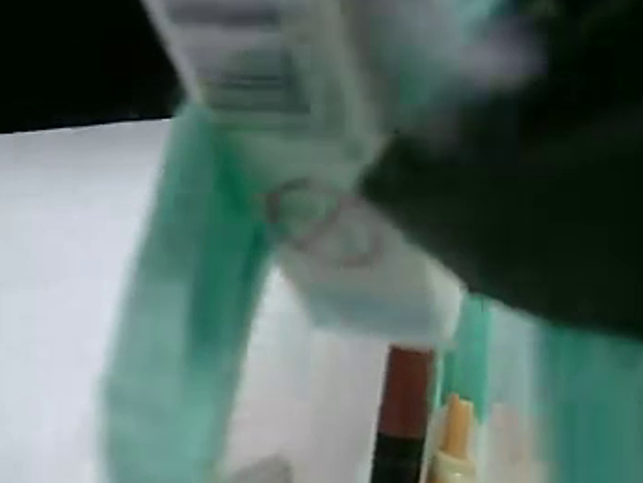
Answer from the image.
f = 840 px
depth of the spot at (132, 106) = 65 cm
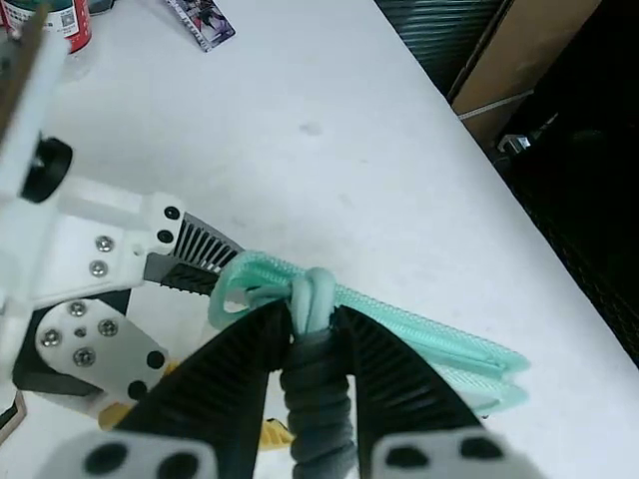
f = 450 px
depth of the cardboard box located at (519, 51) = 119 cm
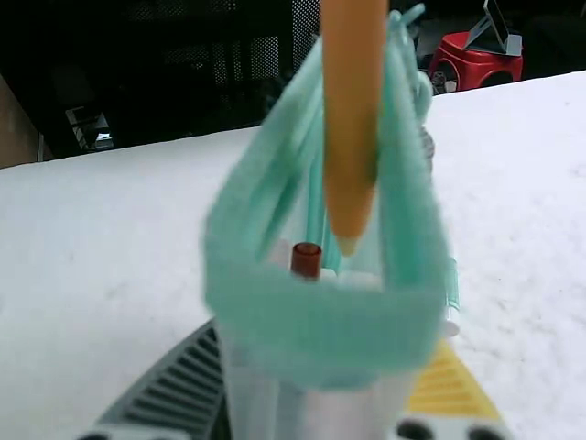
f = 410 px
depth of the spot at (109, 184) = 42 cm
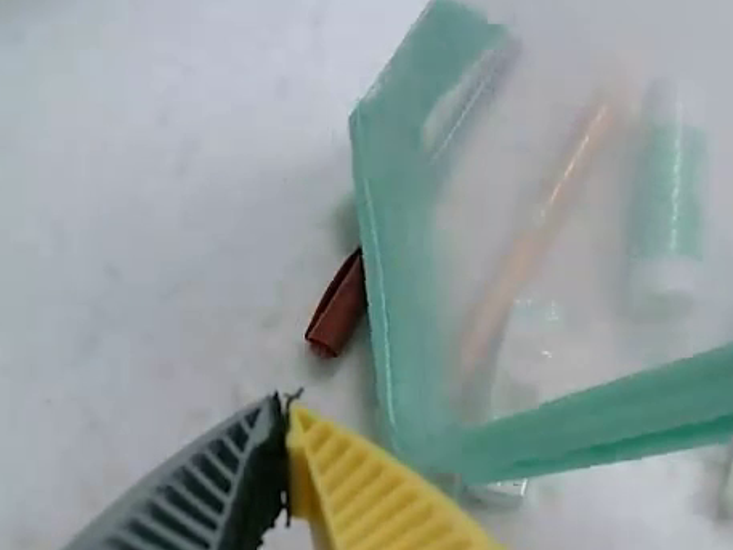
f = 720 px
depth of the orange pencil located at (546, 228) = 24 cm
